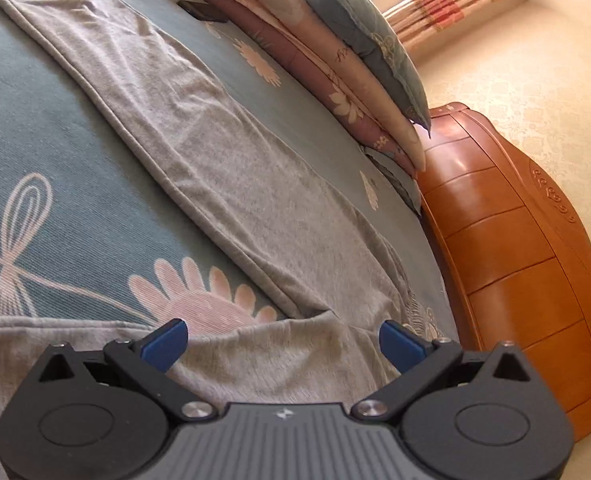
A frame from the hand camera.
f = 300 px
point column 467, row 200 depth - 108.6 centimetres
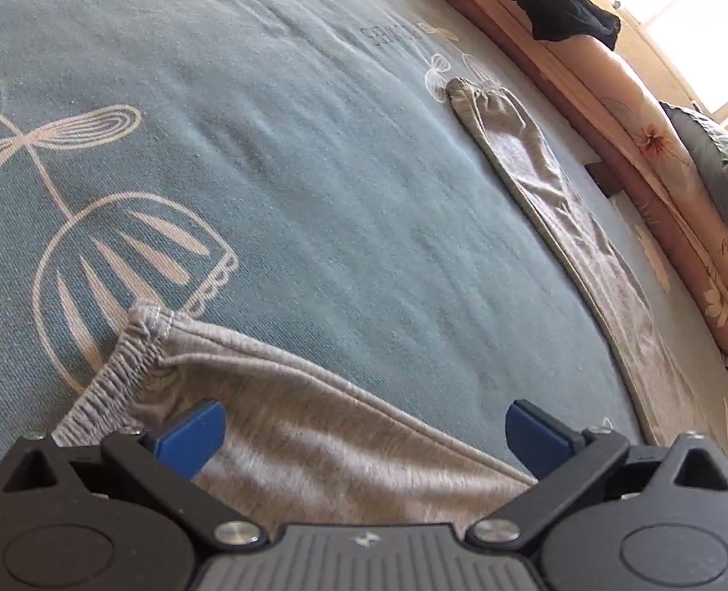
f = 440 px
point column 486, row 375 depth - 27.2 centimetres
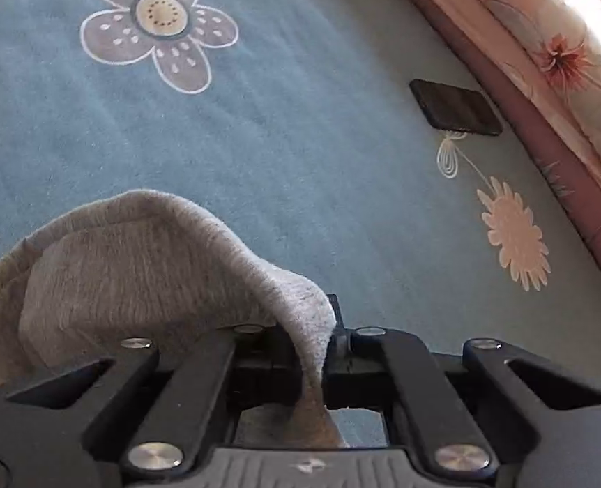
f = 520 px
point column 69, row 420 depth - 6.5 centimetres
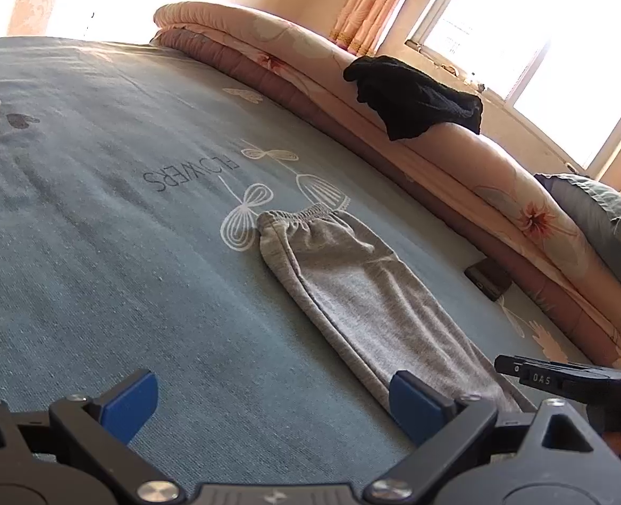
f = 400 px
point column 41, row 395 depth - 15.6 centimetres
